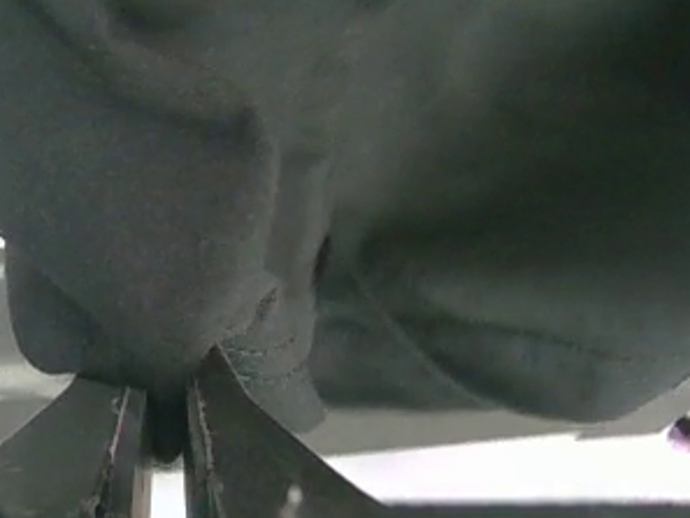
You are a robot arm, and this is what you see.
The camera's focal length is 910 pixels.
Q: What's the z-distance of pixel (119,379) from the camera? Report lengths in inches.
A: The depth is 4.5 inches.
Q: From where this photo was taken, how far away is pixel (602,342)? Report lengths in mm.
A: Somewhere near 248 millimetres.
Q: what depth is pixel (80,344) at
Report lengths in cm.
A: Its depth is about 13.1 centimetres.
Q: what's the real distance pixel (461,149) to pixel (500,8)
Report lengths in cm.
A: Best guess: 4.2 centimetres.
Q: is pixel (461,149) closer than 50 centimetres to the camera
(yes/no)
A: Yes.
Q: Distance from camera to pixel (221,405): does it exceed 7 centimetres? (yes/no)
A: Yes.
